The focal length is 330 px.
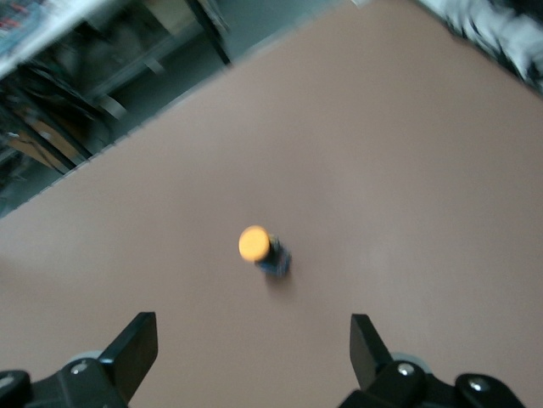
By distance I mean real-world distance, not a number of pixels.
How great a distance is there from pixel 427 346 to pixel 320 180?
247 mm

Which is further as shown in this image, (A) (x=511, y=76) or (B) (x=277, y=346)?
(A) (x=511, y=76)

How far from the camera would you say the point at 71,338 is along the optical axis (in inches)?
20.94

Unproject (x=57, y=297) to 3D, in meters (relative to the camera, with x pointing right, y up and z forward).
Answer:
(-0.392, -0.162, 0.589)

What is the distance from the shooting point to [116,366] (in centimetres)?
11.5

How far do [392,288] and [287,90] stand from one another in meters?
0.388

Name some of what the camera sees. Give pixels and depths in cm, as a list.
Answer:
- button [265, 252]: 37.1 cm

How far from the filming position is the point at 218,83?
2.243 ft

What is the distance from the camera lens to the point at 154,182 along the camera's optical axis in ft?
2.047

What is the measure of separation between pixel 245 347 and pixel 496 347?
0.270 metres

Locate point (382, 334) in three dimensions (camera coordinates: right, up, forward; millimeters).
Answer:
(117, -137, 354)

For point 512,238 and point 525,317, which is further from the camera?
point 512,238

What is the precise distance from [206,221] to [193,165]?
12.8 centimetres

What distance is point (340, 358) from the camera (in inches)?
14.18

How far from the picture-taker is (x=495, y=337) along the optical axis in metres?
0.314

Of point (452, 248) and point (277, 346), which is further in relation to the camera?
point (277, 346)

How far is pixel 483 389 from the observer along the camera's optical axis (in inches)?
3.63

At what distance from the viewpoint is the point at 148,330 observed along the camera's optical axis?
5.57 inches
